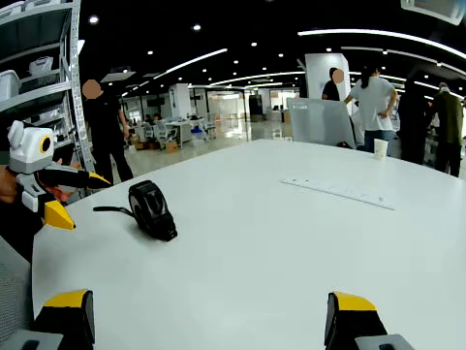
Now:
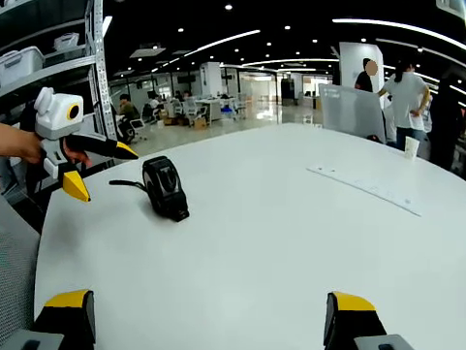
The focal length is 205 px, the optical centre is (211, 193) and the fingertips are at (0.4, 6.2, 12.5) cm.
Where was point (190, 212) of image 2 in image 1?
[178, 231]
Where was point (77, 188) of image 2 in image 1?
[60, 217]
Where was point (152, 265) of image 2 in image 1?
[148, 283]
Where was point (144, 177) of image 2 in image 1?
[131, 202]
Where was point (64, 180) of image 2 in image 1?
[45, 211]
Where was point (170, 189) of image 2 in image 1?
[157, 211]
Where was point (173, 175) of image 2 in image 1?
[160, 198]
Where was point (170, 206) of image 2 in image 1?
[159, 228]
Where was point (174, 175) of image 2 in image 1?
[161, 198]
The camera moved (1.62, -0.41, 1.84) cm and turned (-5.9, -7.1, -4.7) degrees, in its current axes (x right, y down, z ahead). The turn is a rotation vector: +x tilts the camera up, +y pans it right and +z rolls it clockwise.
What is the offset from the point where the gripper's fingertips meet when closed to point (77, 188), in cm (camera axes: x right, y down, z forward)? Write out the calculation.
Match in image 1: (60, 217)
Lens distortion: too large to triangulate
Estimated depth ≈ 22.5 cm
Right of the camera ≈ -17.3 cm
Down from the camera ≈ -0.6 cm
Offset = (right, down, depth) − fingertips = (-17.3, -0.6, 22.5) − (0.4, 6.2, 12.5) = (-17.7, -6.8, 10.0) cm
Would closing now pinch that exact spot? no
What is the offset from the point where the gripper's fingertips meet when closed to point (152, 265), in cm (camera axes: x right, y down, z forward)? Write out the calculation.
Match in image 1: (148, 283)
Lens distortion: too large to triangulate
Estimated depth ≈ 23.4 cm
Right of the camera ≈ -7.2 cm
Down from the camera ≈ 8.8 cm
Offset = (right, down, depth) − fingertips = (-7.2, 8.8, 23.4) − (0.4, 6.2, 12.5) = (-7.6, 2.6, 10.9) cm
Would closing now pinch that exact spot? no
